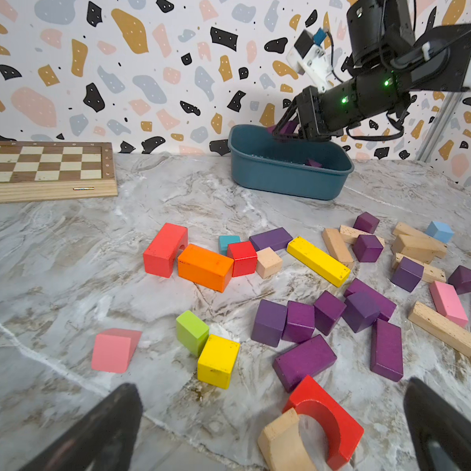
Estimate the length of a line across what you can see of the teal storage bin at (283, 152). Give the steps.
Actual size: about 20.5 cm
Opposite edges: (231, 152), (347, 175)
Apparent size = sqrt((347 - 231)^2 + (175 - 152)^2) = 118 px
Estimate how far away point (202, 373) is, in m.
0.221
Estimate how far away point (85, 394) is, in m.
0.206
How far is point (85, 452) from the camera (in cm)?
6.6
